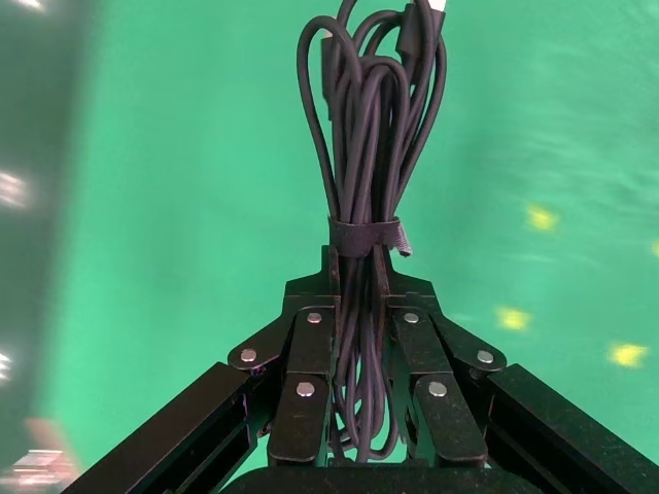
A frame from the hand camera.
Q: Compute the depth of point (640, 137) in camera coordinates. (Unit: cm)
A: Close to 23.7 cm.
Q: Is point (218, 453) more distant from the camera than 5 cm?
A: yes
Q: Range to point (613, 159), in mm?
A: Looks like 243 mm.
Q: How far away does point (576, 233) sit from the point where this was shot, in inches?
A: Around 10.0 in.
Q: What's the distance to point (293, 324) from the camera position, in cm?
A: Looks like 12.3 cm.
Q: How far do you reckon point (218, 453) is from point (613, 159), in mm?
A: roughly 250 mm
